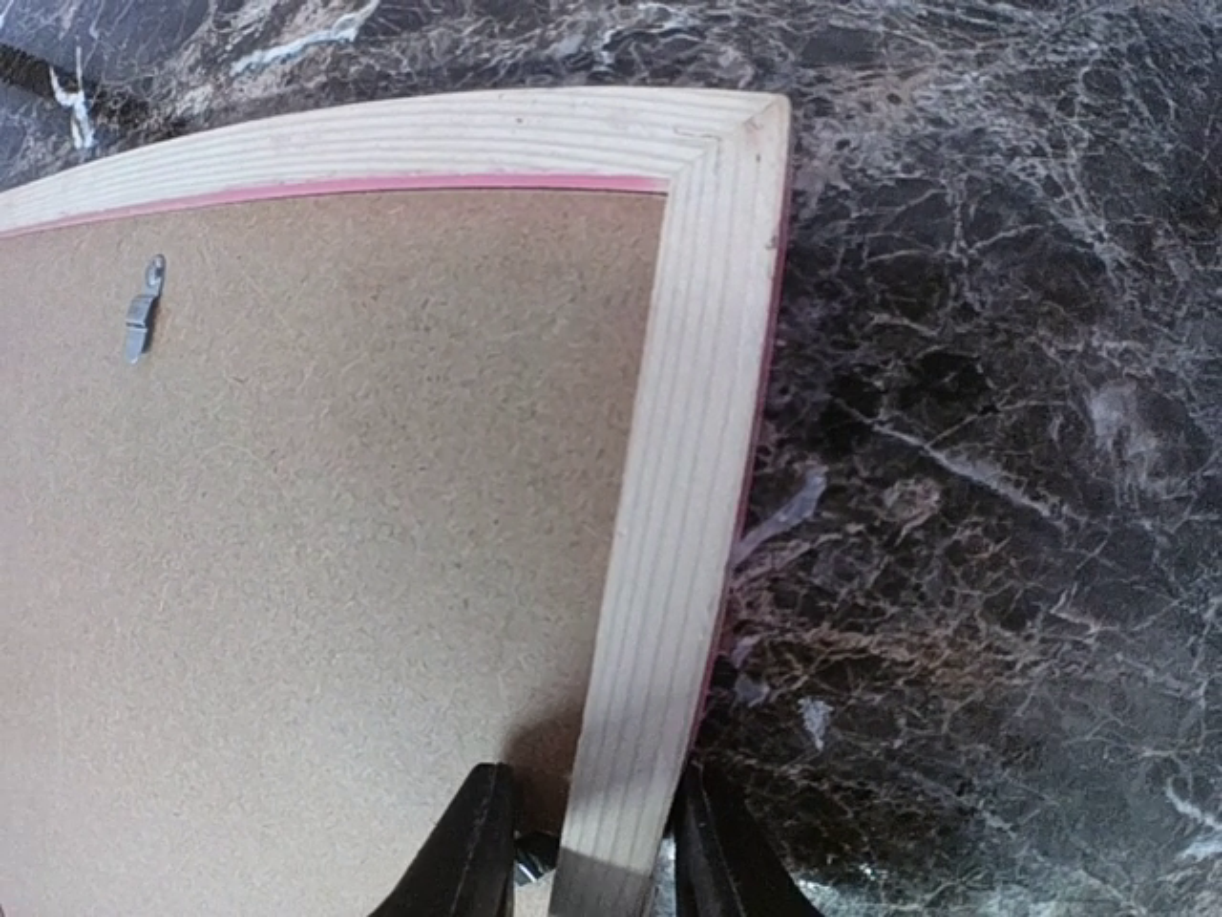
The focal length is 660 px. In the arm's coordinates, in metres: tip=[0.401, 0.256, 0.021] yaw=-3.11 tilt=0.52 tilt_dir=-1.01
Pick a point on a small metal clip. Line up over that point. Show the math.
Small metal clip: at (142, 306)
Where the gripper would land: (596, 791)
Offset right in the picture ~ -0.107 m
Offset up in the picture ~ 0.087 m
Picture right, in the arm's axes = (cos(yaw), sin(yaw)) = (cos(-3.11), sin(-3.11)) = (-1.000, -0.032)
Picture up, in the arm's axes = (-sin(yaw), cos(yaw)) = (0.032, -1.000)
Move = offset right * picture right + offset up * picture up = -0.107 * (-1.000, -0.032) + 0.087 * (0.032, -1.000) = (0.110, -0.084) m
New position = tip + move = (0.401, 0.256) + (0.110, -0.084) = (0.511, 0.172) m
Distance to move = sqrt(0.110**2 + (-0.084)**2) = 0.138 m
Lined up before moving (within 0.02 m)? 0.138 >= 0.02, so no
